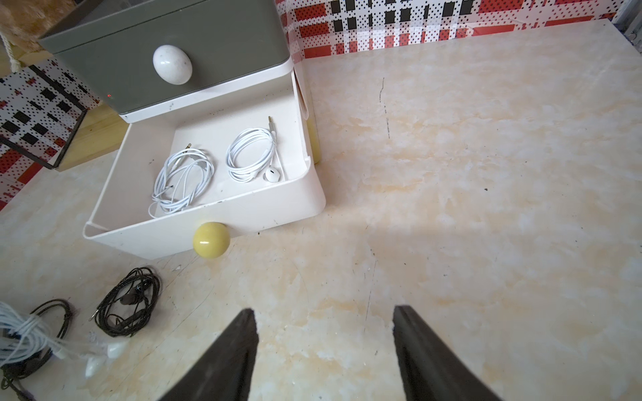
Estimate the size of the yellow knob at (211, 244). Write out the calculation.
Actual size ≈ 2.8 cm
Opposite edges: (211, 222), (211, 258)
Size in the image = 258 − 222 = 36 px
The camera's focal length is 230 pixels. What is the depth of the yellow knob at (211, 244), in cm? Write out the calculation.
Depth = focal length × actual size / size in the image = 230 × 2.8 / 36 = 17.9 cm
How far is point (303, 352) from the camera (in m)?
0.22
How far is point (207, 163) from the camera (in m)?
0.27
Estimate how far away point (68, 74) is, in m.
0.61
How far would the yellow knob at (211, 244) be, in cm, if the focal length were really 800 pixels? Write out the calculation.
Depth = focal length × actual size / size in the image = 800 × 2.8 / 36 = 62.2 cm
